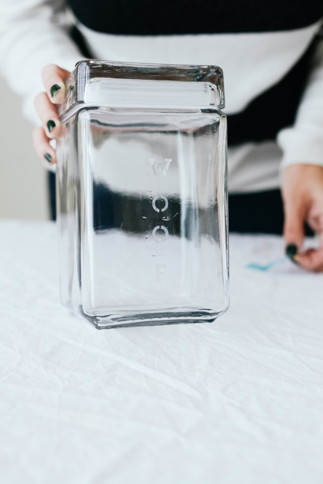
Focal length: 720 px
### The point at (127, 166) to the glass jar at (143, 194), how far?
2.6 cm

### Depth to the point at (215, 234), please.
60.4 cm

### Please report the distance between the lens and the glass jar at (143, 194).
58.2 cm

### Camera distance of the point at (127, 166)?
58.0 cm

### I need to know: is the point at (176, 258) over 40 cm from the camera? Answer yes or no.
yes

